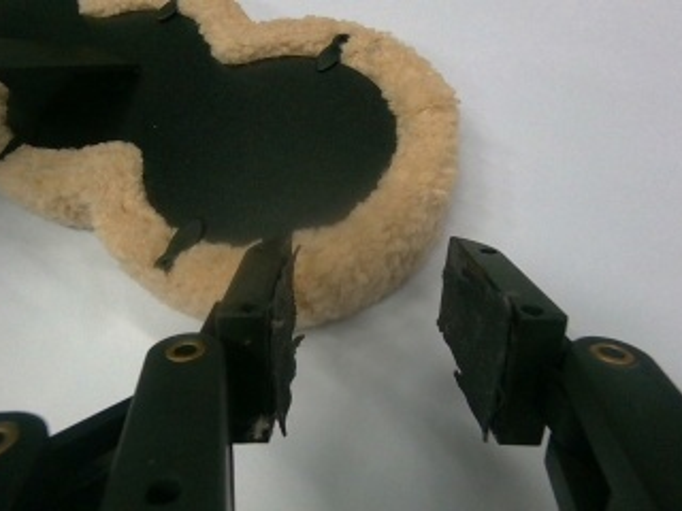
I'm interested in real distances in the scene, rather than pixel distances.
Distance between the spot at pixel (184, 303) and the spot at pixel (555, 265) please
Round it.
Close to 5 inches.

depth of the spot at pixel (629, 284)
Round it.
About 6 inches.

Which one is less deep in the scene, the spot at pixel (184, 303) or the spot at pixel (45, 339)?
The spot at pixel (184, 303), by the look of it.

